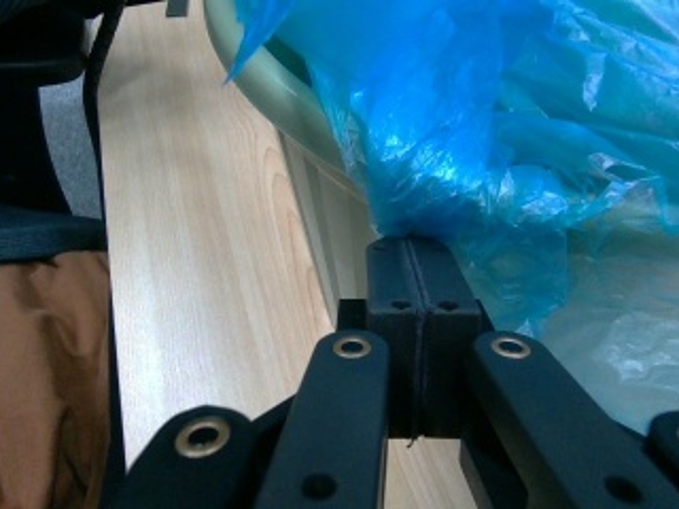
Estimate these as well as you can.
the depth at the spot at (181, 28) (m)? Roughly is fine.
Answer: 0.47
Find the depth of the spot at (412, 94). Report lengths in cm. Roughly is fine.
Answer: 11
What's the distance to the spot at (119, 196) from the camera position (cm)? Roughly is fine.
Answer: 35
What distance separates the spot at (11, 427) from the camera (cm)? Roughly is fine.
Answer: 26
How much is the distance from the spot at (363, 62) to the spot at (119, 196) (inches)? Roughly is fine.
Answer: 11
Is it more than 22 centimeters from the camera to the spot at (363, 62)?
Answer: No
